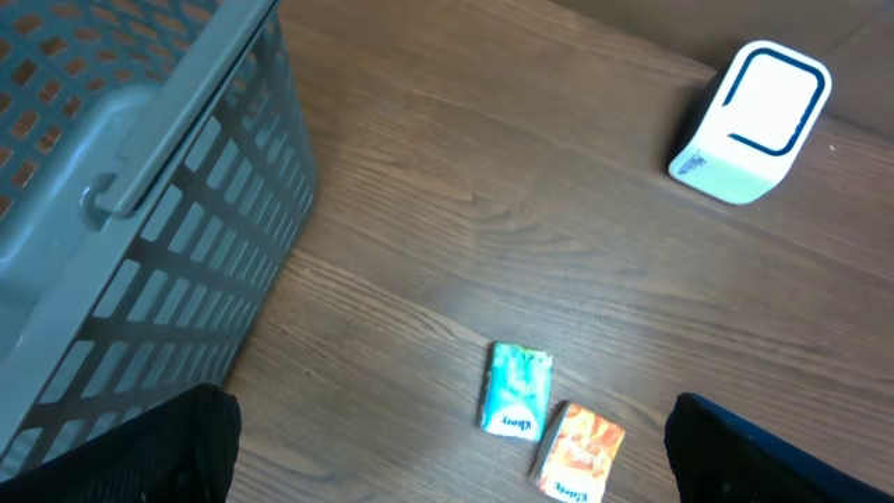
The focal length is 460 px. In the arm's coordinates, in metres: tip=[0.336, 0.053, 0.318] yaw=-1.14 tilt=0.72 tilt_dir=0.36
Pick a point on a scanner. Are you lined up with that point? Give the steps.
Scanner: pixel (748, 123)
Going straight down, the gripper lands at: (422, 383)
Error right in the image ~ 0.289 m
Error up in the image ~ 0.232 m
Image right, in the arm's axes = (cos(yaw), sin(yaw)) = (cos(-1.14), sin(-1.14)) = (0.418, -0.909)
Image up, in the arm's axes = (-sin(yaw), cos(yaw)) = (0.909, 0.418)
Move = error right * image right + error up * image up = 0.289 * (0.418, -0.909) + 0.232 * (0.909, 0.418) = (0.332, -0.166) m
New position = tip + move = (0.336, 0.053) + (0.332, -0.166) = (0.668, -0.113) m
Length of the move = sqrt(0.332**2 + (-0.166)**2) = 0.371 m
Lined up (within 0.02 m)? 0.371 >= 0.02, so no
